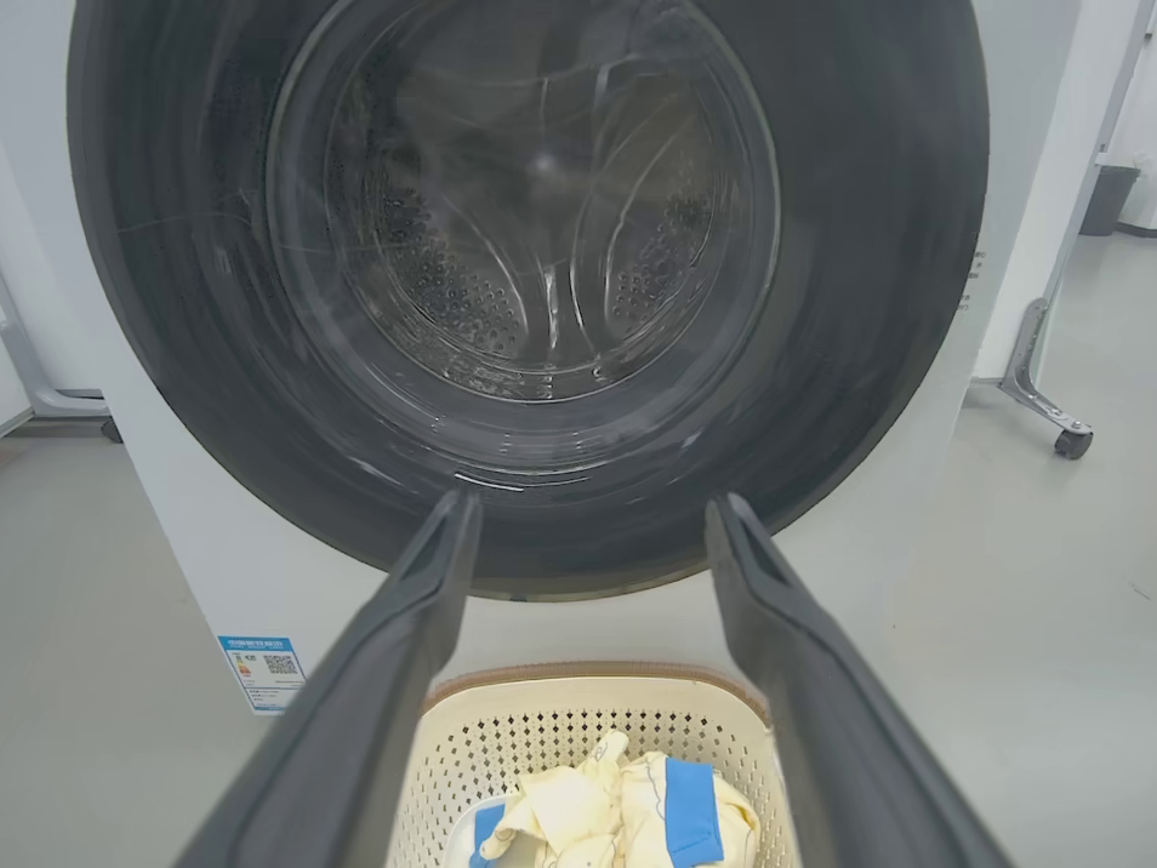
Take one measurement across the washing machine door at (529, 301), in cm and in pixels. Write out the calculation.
True size: about 47.1 cm
Edges: (109, 301), (956, 301)
Size in the image = 956 - 109 = 847 px
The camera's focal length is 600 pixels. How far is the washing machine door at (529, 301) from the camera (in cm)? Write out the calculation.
Depth = focal length * true size / size in the image = 600 * 47.1 / 847 = 33.4 cm
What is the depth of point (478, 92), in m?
0.34
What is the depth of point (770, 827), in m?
0.42
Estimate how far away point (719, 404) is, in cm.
39.1
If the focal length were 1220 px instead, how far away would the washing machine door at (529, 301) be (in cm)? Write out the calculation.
Depth = focal length * true size / size in the image = 1220 * 47.1 / 847 = 67.8 cm
